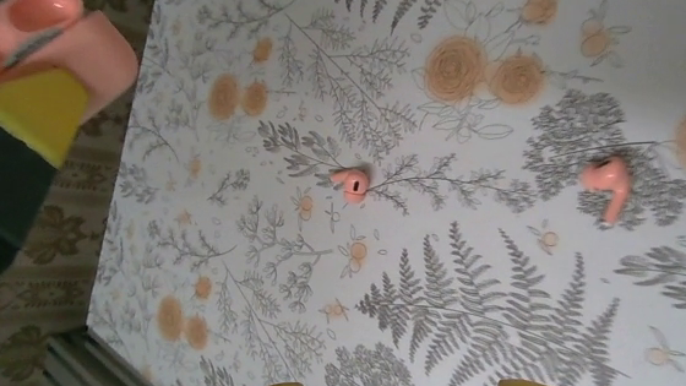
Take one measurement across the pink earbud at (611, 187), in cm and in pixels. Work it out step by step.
True span: about 2.5 cm
Edges: (597, 163), (623, 205)
Apparent span = sqrt((623 - 597)^2 + (205 - 163)^2) = 49 px
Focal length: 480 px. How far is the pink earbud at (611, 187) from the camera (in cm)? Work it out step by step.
Distance from the camera = focal length * true span / apparent span = 480 * 2.5 / 49 = 24.5 cm
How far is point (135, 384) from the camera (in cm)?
45.5
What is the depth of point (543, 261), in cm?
25.3
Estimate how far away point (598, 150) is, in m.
0.241
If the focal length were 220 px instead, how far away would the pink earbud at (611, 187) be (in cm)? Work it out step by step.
Distance from the camera = focal length * true span / apparent span = 220 * 2.5 / 49 = 11.2 cm
